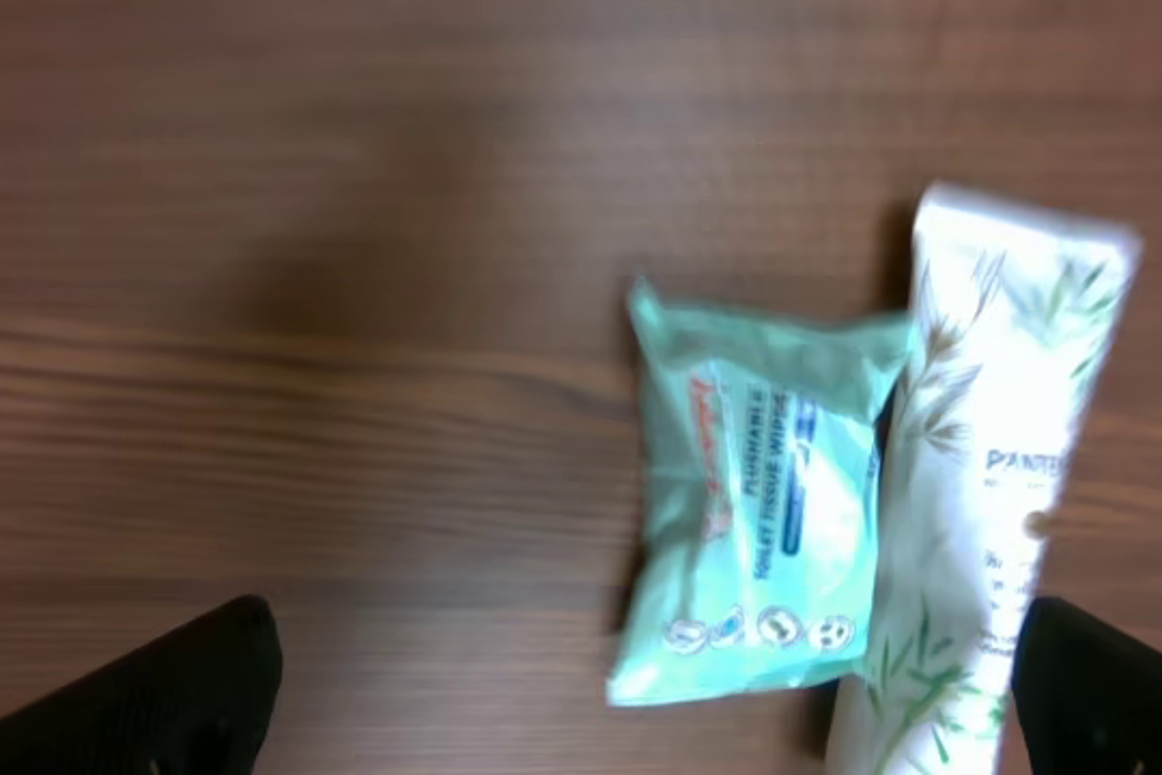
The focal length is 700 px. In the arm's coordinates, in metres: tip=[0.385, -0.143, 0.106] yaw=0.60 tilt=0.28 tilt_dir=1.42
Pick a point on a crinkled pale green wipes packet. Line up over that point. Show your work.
Crinkled pale green wipes packet: pixel (767, 388)
Spot straight below the gripper: (556, 406)
Offset right in the image ~ 0.052 m
Offset up in the image ~ 0.012 m
Image right, in the arm's axes = (cos(yaw), sin(yaw)) = (cos(0.60), sin(0.60)) = (0.825, 0.565)
Image up, in the arm's axes = (-sin(yaw), cos(yaw)) = (-0.565, 0.825)
Move = offset right * image right + offset up * image up = 0.052 * (0.825, 0.565) + 0.012 * (-0.565, 0.825) = (0.036, 0.039) m
New position = tip + move = (0.385, -0.143) + (0.036, 0.039) = (0.421, -0.104) m
Distance to move = sqrt(0.036**2 + 0.039**2) = 0.053 m
Lined up before the move (within 0.02 m)? 0.053 >= 0.02, so no
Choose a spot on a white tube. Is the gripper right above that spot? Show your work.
White tube: pixel (1025, 268)
Spot straight below the gripper: (556, 406)
Offset right in the image ~ 0.130 m
Offset up in the image ~ 0.041 m
Image right, in the arm's axes = (cos(yaw), sin(yaw)) = (cos(0.60), sin(0.60)) = (0.825, 0.565)
Image up, in the arm's axes = (-sin(yaw), cos(yaw)) = (-0.565, 0.825)
Move = offset right * image right + offset up * image up = 0.130 * (0.825, 0.565) + 0.041 * (-0.565, 0.825) = (0.084, 0.107) m
New position = tip + move = (0.385, -0.143) + (0.084, 0.107) = (0.469, -0.036) m
Distance to move = sqrt(0.084**2 + 0.107**2) = 0.136 m
Lined up (within 0.02 m)? 0.136 >= 0.02, so no
